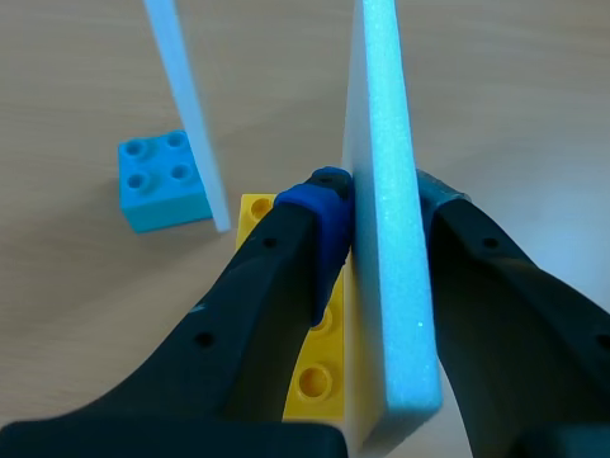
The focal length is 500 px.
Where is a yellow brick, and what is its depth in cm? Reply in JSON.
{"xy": [316, 367], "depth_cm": 13.3}
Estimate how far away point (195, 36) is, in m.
0.27
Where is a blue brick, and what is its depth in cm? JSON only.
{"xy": [164, 180], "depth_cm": 18.6}
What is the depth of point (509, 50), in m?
0.27
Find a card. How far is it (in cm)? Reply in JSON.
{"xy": [388, 171], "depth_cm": 8.5}
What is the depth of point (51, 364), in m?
0.17
